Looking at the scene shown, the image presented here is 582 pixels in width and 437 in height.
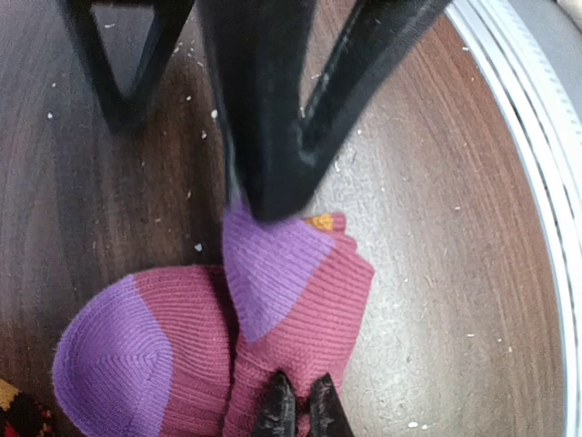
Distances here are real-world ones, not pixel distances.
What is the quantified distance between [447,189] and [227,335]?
0.12m

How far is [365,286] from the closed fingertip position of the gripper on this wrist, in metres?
0.04

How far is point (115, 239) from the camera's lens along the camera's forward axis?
110 mm

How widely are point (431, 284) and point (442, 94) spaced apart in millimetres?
115

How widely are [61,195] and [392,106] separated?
169mm

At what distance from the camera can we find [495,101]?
17.3 cm

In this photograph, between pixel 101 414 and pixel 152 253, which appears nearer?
pixel 101 414

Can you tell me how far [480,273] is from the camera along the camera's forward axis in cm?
13.8

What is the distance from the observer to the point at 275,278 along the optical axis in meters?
0.08

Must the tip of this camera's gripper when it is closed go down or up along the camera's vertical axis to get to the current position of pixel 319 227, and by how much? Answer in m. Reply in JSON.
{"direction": "up", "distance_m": 0.053}

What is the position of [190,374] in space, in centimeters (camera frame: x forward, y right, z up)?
(9.3, -3.7, -5.0)

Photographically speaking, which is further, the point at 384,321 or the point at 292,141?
the point at 384,321

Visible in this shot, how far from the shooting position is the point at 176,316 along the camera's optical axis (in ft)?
0.31

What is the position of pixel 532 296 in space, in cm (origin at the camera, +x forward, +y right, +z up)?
(14.2, 13.8, -4.1)

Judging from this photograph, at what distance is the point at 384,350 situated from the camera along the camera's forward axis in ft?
0.39

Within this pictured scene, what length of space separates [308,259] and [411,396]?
90 millimetres

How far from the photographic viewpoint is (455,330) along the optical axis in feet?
0.42

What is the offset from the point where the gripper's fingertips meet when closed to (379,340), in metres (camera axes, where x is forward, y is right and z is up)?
(0.028, 0.033, 0.005)

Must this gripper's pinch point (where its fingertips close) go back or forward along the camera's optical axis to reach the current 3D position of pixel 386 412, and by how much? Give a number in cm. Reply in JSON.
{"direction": "forward", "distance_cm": 2.1}

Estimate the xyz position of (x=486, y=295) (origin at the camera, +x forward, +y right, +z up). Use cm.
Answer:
(13.6, 9.7, -3.5)

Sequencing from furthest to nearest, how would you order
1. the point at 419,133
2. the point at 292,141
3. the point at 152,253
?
the point at 419,133, the point at 152,253, the point at 292,141

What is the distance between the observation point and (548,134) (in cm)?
17.9

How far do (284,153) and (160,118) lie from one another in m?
0.09

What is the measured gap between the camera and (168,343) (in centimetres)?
9.3

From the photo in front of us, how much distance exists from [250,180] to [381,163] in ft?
0.30

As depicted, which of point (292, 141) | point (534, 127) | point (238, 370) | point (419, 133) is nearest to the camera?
point (292, 141)

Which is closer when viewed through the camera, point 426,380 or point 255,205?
point 255,205
